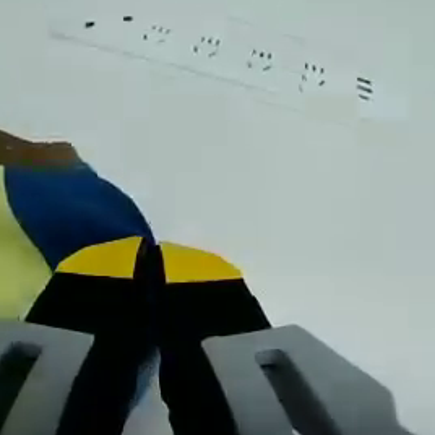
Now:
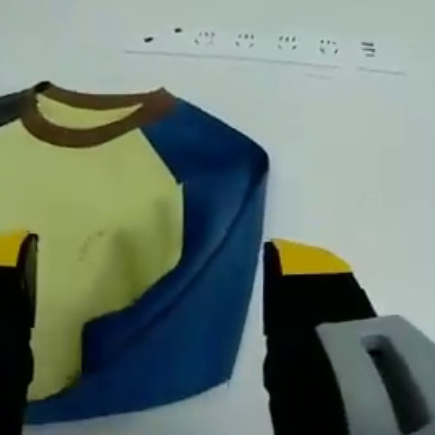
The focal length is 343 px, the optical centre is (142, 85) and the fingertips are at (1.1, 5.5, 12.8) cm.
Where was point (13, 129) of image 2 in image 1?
out of view
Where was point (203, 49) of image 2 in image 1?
[150, 49]
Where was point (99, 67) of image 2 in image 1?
[26, 51]
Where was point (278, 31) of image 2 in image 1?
[253, 43]
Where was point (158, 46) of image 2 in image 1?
[97, 35]
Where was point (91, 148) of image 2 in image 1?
out of view
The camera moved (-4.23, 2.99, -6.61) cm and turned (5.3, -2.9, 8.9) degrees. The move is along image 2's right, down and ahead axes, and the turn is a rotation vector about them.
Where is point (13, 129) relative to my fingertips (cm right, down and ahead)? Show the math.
Same point in image 1: out of view, so can't triangulate
Estimated depth ≈ 28.8 cm
Right of the camera ≈ -11.5 cm
Down from the camera ≈ 3.9 cm
From the fingertips = (right, down, depth) - fingertips = (-11.5, 3.9, 28.8) - (1.1, 5.5, 12.8) = (-12.6, -1.6, 16.0) cm
Between the fingers? no
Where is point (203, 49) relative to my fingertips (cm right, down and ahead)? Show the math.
Same point in image 1: (150, 49)
Lens distortion: small
Corrected for the turn = (150, 49) rotated by (-5.3, 2.9, -8.9) degrees = (164, 79)
Disparity in x = 164 - 203 = -39 px
Pixels from centre = 164 - 142 = 22 px
Depth = (focal length · move right - pixels from centre · move ahead) / disparity = (343 · (-4.23) - 22 · (-6.61)) / (-39) = (-1450.89 - (-145.42)) / (-39) = -1305.47 / (-39) = 33.5 cm
Right of the camera = (x - centre x) · depth / focal length = (203 - 142) · 33.5 / 343 = 6.0 cm
Down from the camera = (y - centre y) · depth / focal length = (49 - 85) · 33.5 / 343 = -3.5 cm
From the fingertips = (right, down, depth) - fingertips = (6.0, -3.5, 33.5) - (1.1, 5.5, 12.8) = (4.9, -9.0, 20.7) cm
Between the fingers? no
